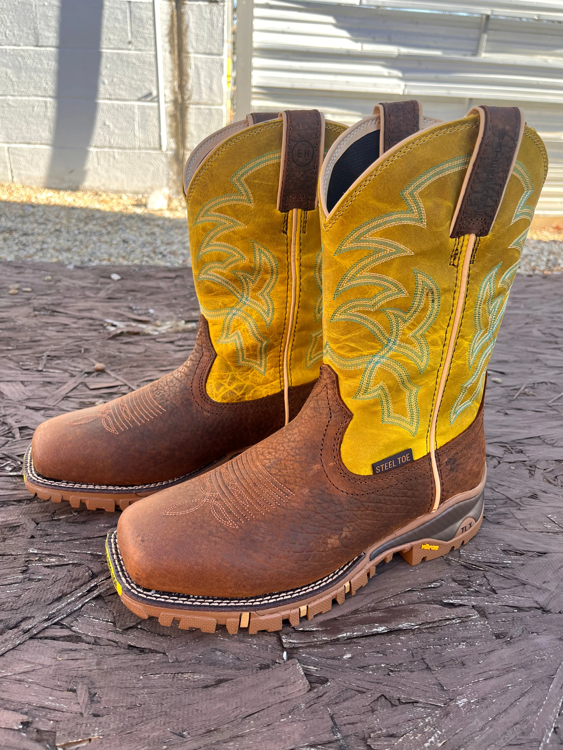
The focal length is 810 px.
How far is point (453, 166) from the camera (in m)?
0.48
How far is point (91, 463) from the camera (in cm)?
63.4
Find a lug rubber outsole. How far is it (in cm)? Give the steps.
Position in the image: (307, 595)
Opposite edges: (139, 616), (478, 529)
Span in pixels = √((478 - 139)² + (616 - 529)²) = 350 px
Real span ≈ 23.8 cm
Distance = focal length · real span / span in pixels = 810 · 23.8 / 350 = 55.1 cm
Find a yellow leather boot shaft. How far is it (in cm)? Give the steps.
Position in the image: (413, 289)
Opposite edges: (368, 472), (456, 121)
Span in pixels = √((456 - 368)² + (472 - 121)²) = 362 px
Real span ≈ 23.2 cm
Distance = focal length · real span / span in pixels = 810 · 23.2 / 362 = 51.9 cm
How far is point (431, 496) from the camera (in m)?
0.58
